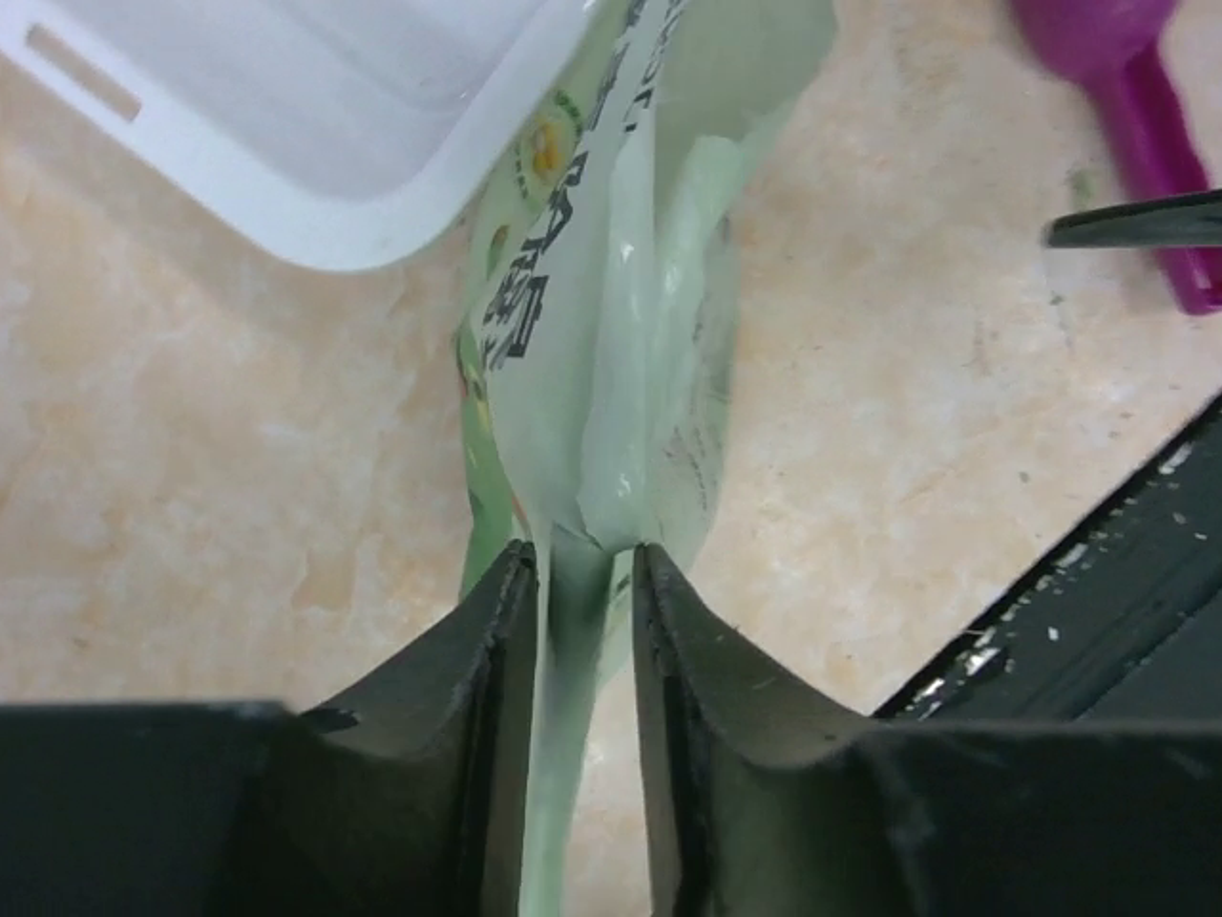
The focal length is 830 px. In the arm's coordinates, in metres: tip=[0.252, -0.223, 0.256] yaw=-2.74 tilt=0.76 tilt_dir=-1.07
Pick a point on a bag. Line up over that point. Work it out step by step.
Bag: pixel (623, 287)
Going straight down, the gripper lands at: (586, 565)
Offset right in the image ≈ 0.007 m
Offset up in the image ≈ 0.049 m
Image right, in the arm's axes = (cos(yaw), sin(yaw)) = (cos(-2.74), sin(-2.74)) = (-0.920, -0.391)
Image up, in the arm's axes = (-sin(yaw), cos(yaw)) = (0.391, -0.920)
Move = offset right × image right + offset up × image up = 0.007 × (-0.920, -0.391) + 0.049 × (0.391, -0.920) = (0.013, -0.048) m
Goal = tip + move = (0.252, -0.223) + (0.013, -0.048) = (0.265, -0.271) m
Length of the move = √(0.013² + (-0.048)²) = 0.050 m
Already lined up (within 0.02 m)? 0.050 ≥ 0.02, so no
